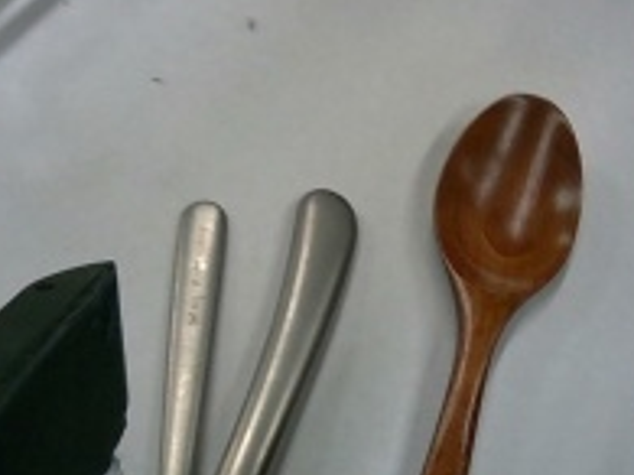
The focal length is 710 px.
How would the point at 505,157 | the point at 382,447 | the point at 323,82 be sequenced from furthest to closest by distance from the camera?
1. the point at 323,82
2. the point at 505,157
3. the point at 382,447

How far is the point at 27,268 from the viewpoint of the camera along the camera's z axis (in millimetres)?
190

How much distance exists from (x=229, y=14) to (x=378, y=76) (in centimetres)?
5.5

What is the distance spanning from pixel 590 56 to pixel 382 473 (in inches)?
6.45

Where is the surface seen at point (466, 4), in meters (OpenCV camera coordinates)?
(0.054, -0.083, 0.253)

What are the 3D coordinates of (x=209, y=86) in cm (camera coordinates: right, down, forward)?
(-3.4, -4.8, 22.4)

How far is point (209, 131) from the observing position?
8.52 inches

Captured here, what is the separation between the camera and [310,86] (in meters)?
0.229

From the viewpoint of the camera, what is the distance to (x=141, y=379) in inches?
7.05

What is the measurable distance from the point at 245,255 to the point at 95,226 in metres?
0.042

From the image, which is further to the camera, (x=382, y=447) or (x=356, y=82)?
(x=356, y=82)

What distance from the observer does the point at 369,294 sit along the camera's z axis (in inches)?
7.73

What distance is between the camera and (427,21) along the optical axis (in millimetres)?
248

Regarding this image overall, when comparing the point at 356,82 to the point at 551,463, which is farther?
the point at 356,82

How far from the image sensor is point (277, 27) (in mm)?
239

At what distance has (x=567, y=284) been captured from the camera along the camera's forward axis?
20.4 cm

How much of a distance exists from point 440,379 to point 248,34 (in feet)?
0.422

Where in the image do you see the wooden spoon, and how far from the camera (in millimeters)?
(505, 193), 195 millimeters
